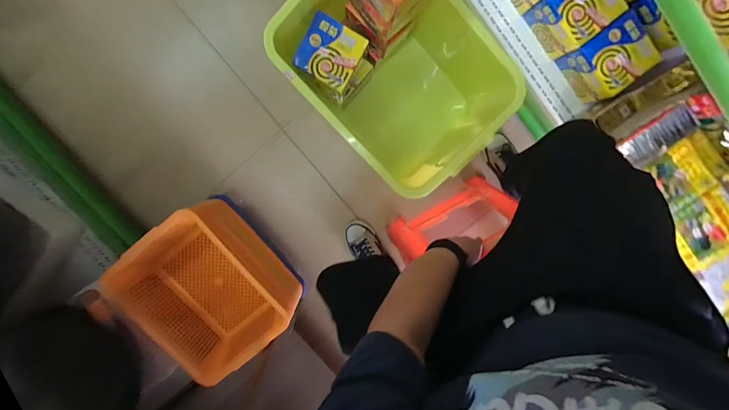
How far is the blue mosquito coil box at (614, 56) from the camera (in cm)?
78.6
